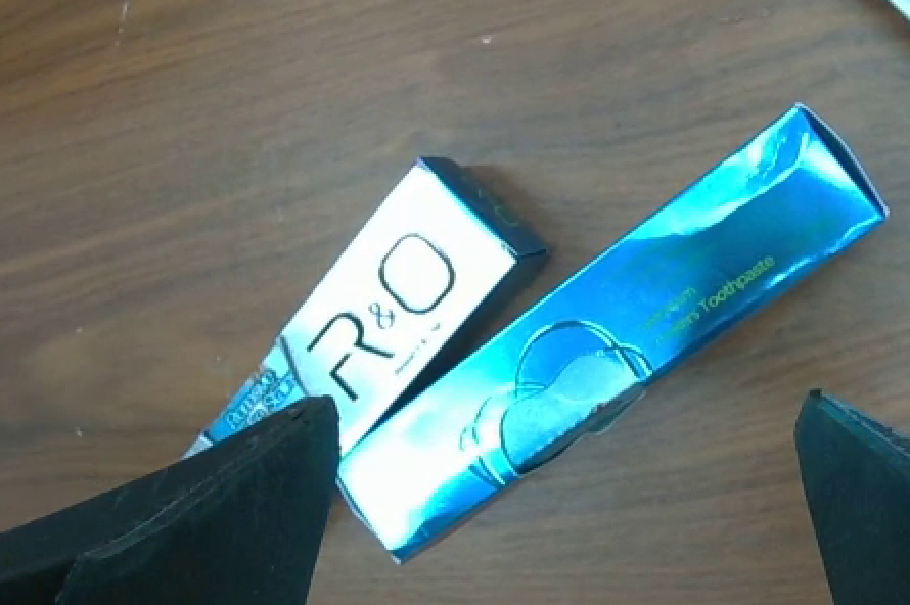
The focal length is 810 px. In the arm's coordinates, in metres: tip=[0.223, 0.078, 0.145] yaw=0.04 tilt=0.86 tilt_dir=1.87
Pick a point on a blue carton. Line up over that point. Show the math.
Blue carton: at (790, 201)
Where the gripper would land: (656, 364)
Gap right in the picture ≈ 0.037 m
Gap up in the picture ≈ 0.046 m
Picture right, in the arm's axes = (cos(yaw), sin(yaw)) = (cos(0.04), sin(0.04)) = (0.999, 0.040)
Picture up, in the arm's axes = (-sin(yaw), cos(yaw)) = (-0.040, 0.999)
Move = gap right × picture right + gap up × picture up = 0.037 × (0.999, 0.040) + 0.046 × (-0.040, 0.999) = (0.035, 0.047) m
Target = tip + move = (0.223, 0.078) + (0.035, 0.047) = (0.258, 0.125) m
Length of the move = √(0.035² + 0.047²) = 0.059 m
Lined up already (within 0.02 m)? 0.059 ≥ 0.02, so no
